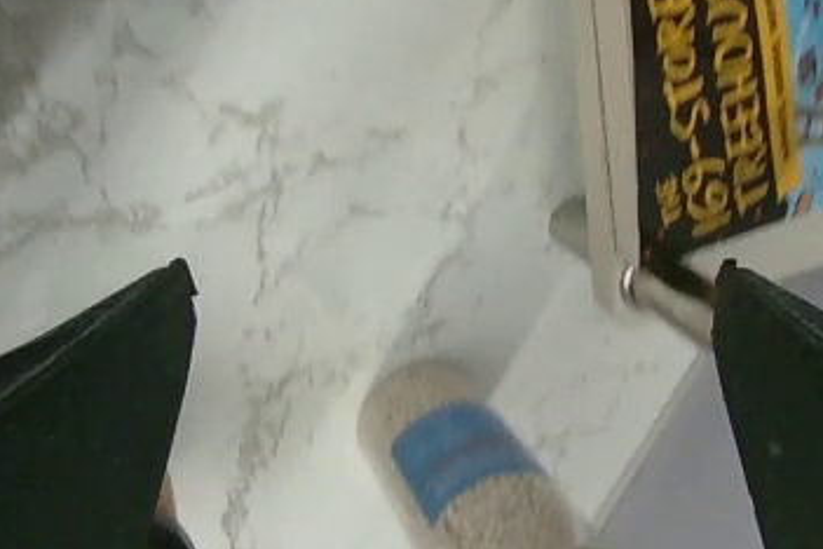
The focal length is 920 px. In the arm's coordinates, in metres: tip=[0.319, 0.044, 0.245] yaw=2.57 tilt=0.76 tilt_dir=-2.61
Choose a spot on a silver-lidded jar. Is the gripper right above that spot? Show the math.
Silver-lidded jar: at (479, 505)
Going straight down, the gripper lands at: (223, 103)
Offset right in the picture ~ 0.067 m
Offset up in the picture ~ -0.138 m
Picture right, in the arm's axes = (cos(yaw), sin(yaw)) = (cos(2.57), sin(2.57)) = (-0.841, 0.541)
Picture up, in the arm's axes = (-sin(yaw), cos(yaw)) = (-0.541, -0.841)
Move = offset right * picture right + offset up * picture up = 0.067 * (-0.841, 0.541) + (-0.138) * (-0.541, -0.841) = (0.018, 0.152) m
Goal = tip + move = (0.319, 0.044) + (0.018, 0.152) = (0.337, 0.196) m
Distance to move = sqrt(0.018**2 + 0.152**2) = 0.153 m
Lined up (within 0.02 m)? 0.153 >= 0.02, so no
